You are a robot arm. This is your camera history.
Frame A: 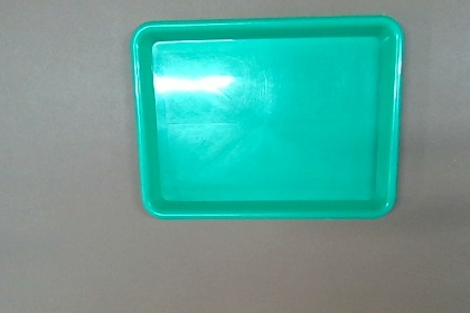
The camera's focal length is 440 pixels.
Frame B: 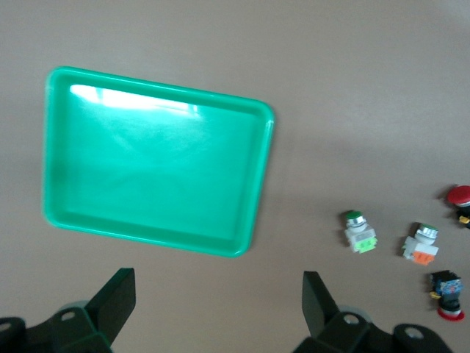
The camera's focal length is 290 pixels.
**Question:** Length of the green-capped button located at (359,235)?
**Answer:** About 69 millimeters.

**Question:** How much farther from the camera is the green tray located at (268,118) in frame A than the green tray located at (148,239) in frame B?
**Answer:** 111 millimeters.

